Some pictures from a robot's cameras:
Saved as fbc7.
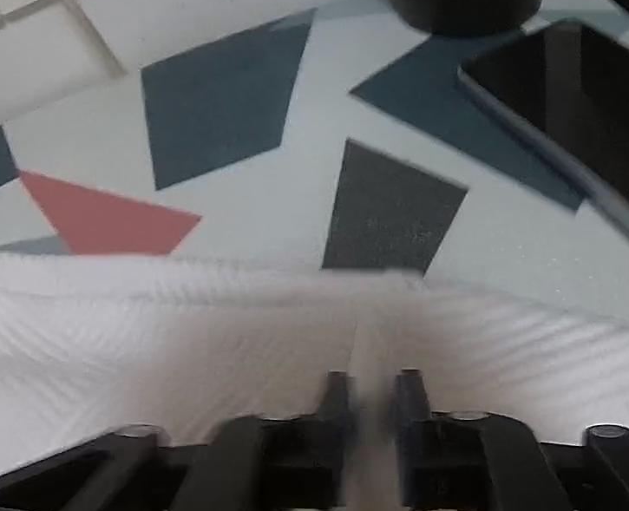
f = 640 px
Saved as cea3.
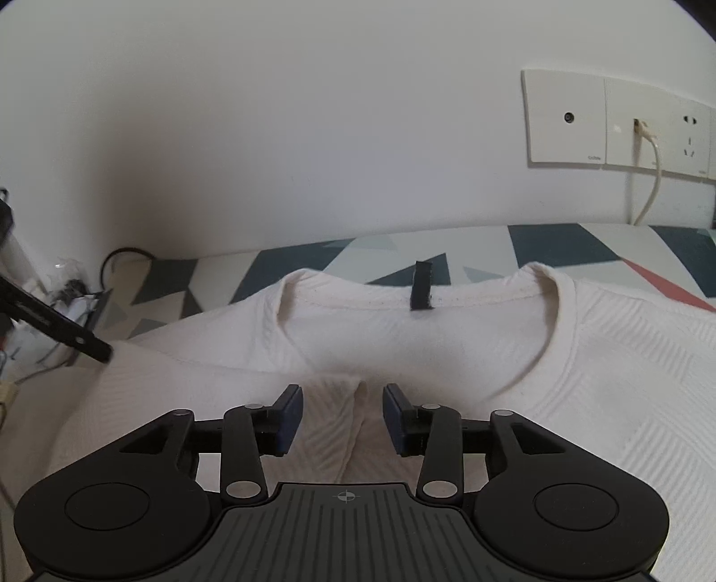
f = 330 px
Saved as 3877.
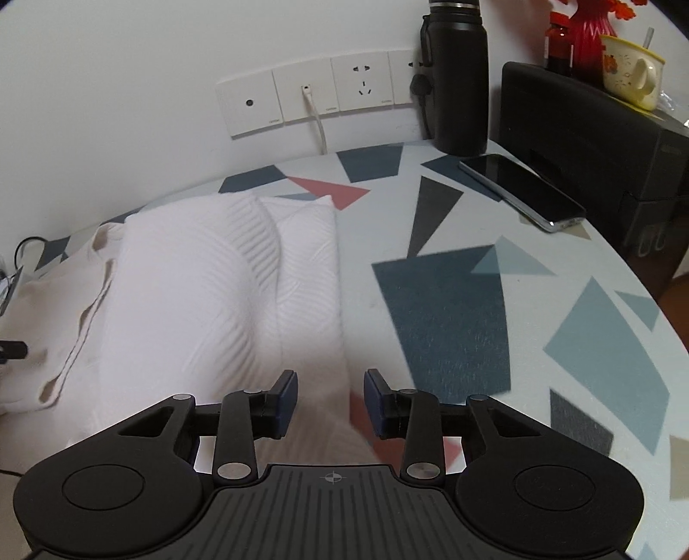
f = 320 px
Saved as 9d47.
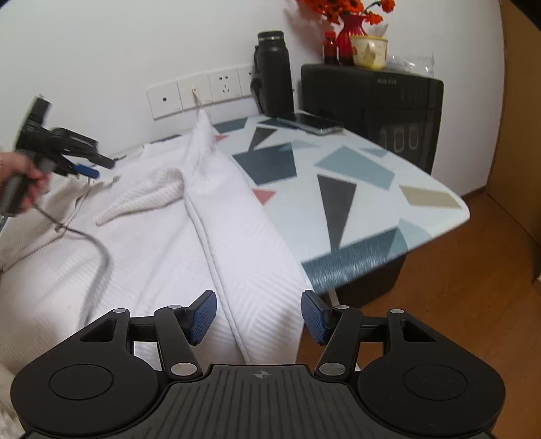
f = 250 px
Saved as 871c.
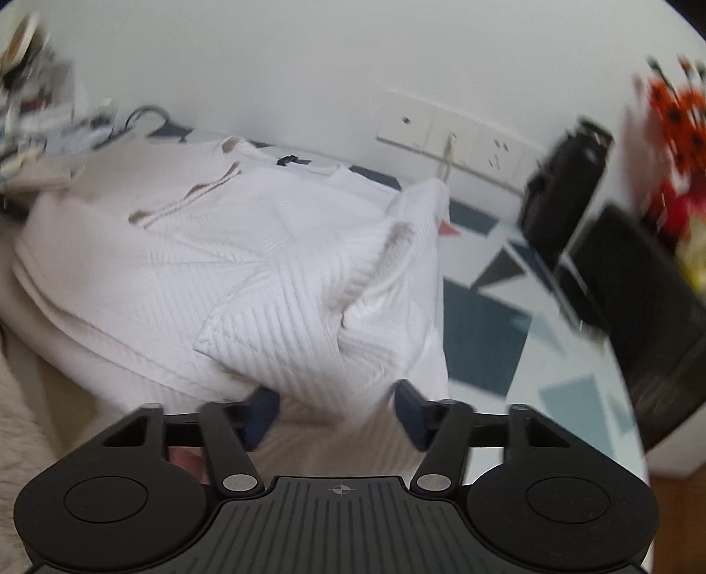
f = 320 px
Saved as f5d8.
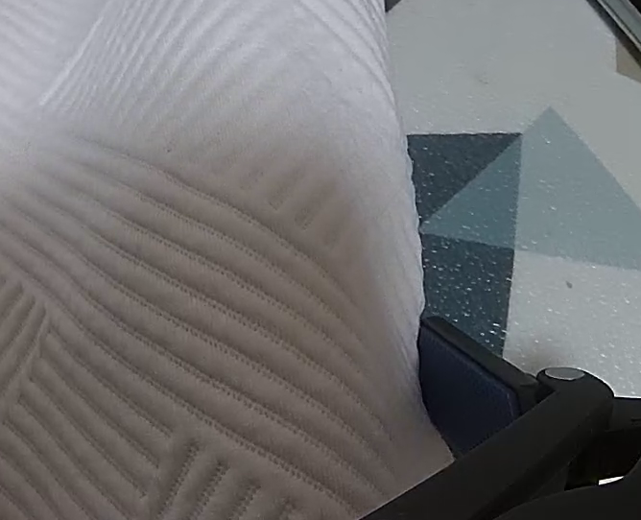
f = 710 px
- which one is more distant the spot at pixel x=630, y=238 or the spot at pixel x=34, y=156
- The spot at pixel x=630, y=238.
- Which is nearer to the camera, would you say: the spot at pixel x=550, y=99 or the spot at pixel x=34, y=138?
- The spot at pixel x=34, y=138.
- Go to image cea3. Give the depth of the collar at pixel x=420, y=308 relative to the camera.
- 9.2 inches.
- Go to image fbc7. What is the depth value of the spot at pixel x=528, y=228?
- 9.1 inches.
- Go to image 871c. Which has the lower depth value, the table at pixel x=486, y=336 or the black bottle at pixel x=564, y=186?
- The table.
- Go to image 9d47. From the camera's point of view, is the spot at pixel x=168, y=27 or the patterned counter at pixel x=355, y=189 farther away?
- The spot at pixel x=168, y=27.
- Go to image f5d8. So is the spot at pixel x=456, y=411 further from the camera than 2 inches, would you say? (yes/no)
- Yes.
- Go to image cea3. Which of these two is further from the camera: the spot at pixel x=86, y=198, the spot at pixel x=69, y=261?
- The spot at pixel x=69, y=261.
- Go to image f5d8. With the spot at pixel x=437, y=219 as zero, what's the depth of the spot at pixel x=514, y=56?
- 1.5 inches.
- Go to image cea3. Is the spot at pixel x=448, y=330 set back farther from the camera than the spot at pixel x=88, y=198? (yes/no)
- No.
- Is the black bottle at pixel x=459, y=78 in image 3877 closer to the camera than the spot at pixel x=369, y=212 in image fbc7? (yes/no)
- No.
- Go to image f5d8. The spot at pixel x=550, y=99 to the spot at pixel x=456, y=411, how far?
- 5.4 inches.
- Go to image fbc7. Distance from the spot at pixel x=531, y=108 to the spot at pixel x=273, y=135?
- 4.6 inches.
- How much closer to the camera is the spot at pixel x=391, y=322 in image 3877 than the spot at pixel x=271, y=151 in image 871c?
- 12.8 inches.
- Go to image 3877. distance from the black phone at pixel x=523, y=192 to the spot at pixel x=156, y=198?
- 22.0 inches.
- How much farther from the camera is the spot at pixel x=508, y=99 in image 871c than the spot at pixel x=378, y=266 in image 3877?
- 5.9 inches.
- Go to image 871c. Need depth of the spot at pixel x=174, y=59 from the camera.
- 20.3 inches.
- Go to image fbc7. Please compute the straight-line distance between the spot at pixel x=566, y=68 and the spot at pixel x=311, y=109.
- 4.7 inches.
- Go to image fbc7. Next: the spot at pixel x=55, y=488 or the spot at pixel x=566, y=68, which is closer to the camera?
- The spot at pixel x=55, y=488.
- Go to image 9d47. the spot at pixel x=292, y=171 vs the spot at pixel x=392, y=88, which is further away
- The spot at pixel x=392, y=88.
